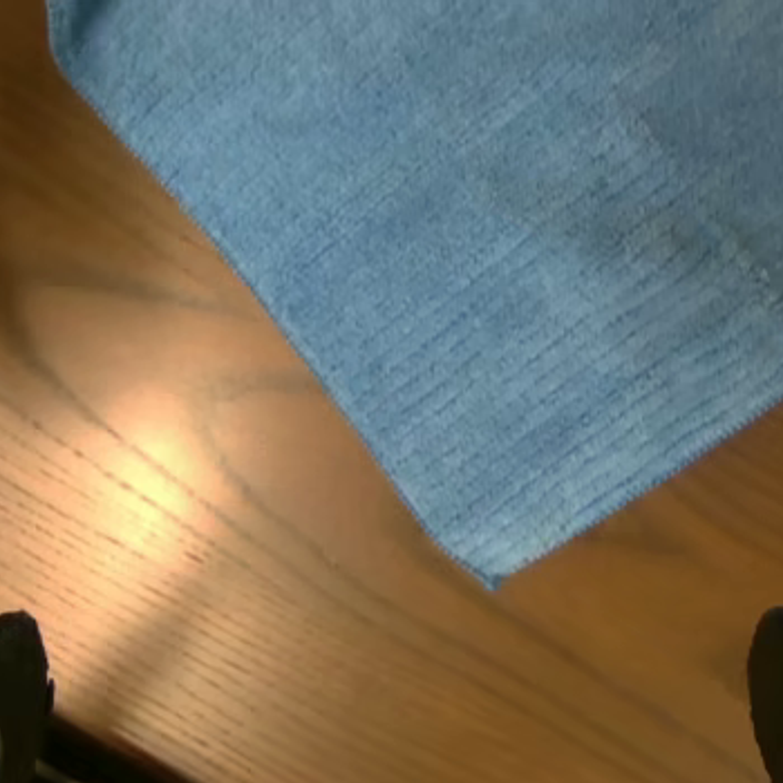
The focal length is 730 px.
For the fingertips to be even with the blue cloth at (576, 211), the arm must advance 7.8 in.
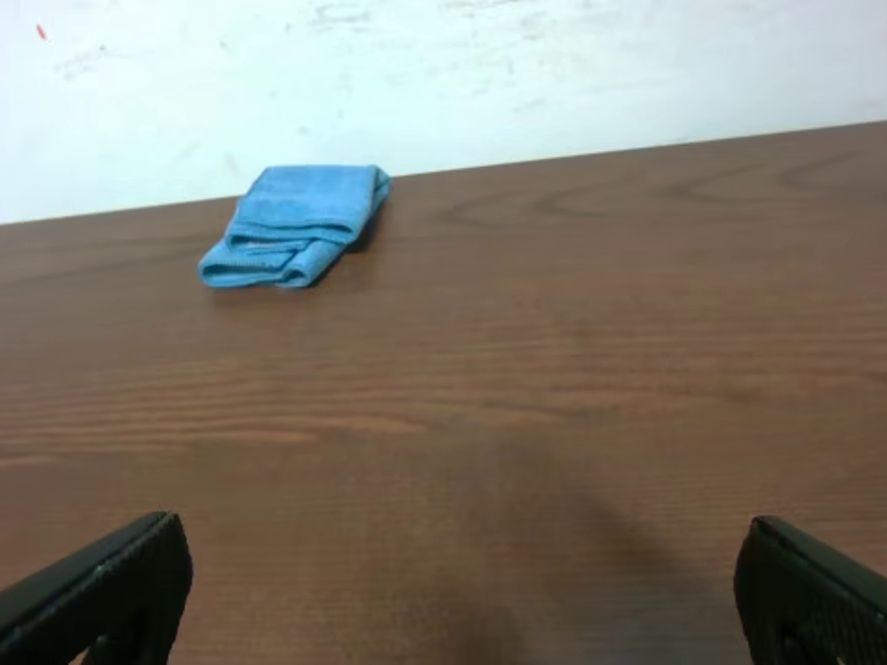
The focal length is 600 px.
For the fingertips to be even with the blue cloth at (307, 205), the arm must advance 16.3 in.
